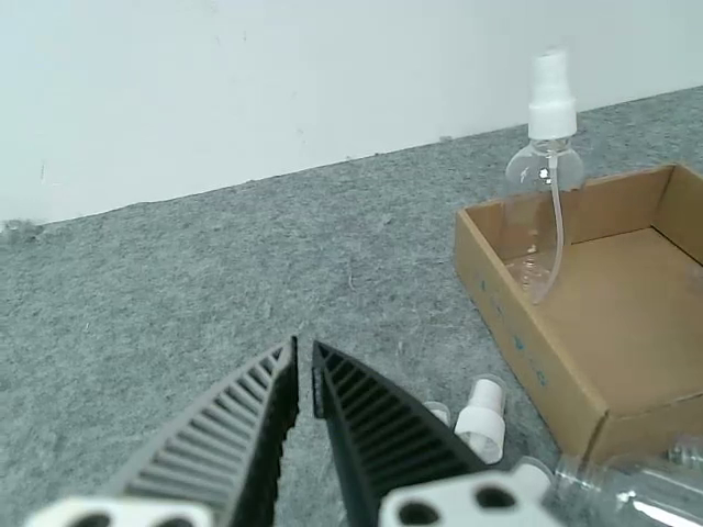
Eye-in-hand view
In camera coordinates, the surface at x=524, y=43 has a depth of 17.2 in.
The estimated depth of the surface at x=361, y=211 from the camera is 15.3 in.
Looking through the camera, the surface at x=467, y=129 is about 18.6 in away.
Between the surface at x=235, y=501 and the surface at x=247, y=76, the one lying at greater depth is the surface at x=247, y=76.
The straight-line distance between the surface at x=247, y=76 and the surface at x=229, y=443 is 14.6 in.
